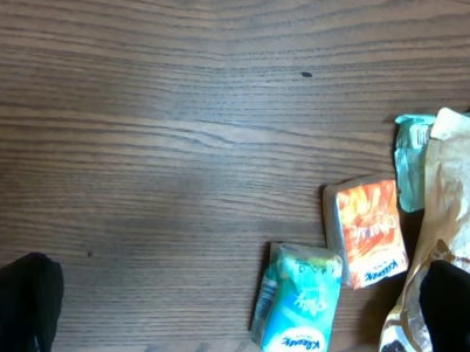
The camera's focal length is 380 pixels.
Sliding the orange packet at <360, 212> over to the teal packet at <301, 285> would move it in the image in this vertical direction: down.
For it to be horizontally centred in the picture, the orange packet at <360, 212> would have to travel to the left.
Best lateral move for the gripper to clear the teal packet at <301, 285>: left.
